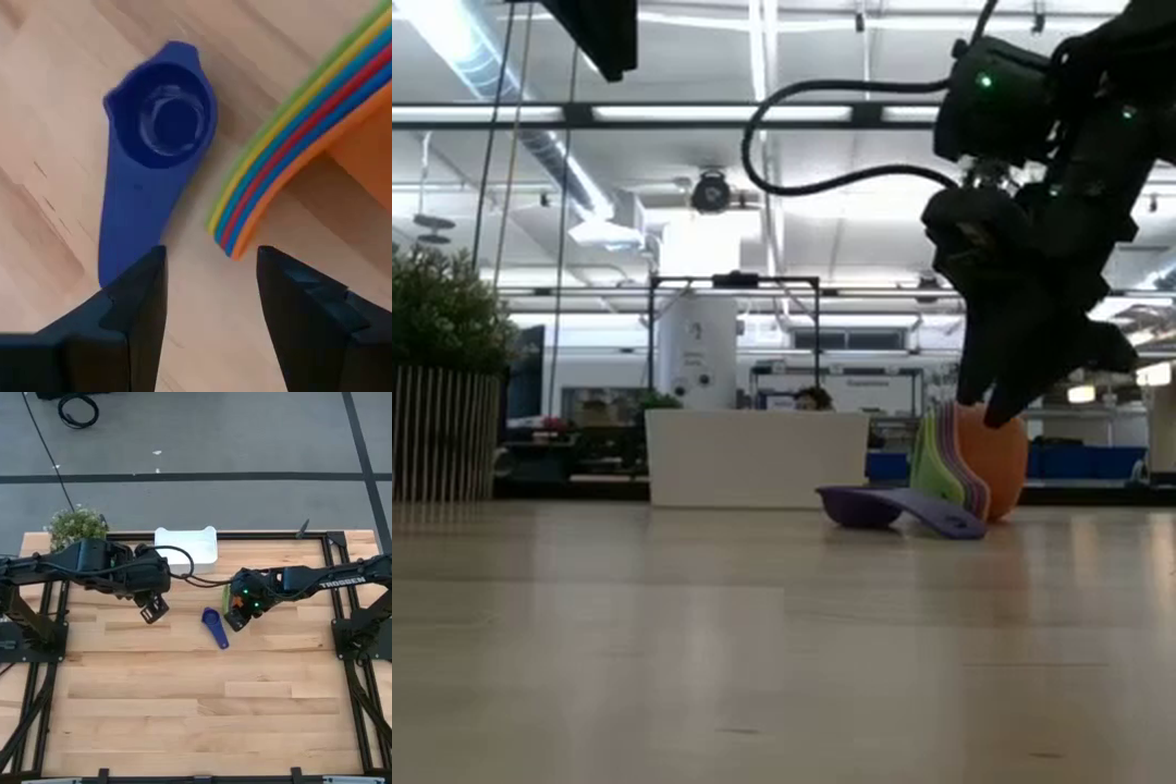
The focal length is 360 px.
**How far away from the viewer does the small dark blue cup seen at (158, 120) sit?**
18.3 centimetres

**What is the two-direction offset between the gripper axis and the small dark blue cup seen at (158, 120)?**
2.4 centimetres left and 2.9 centimetres up

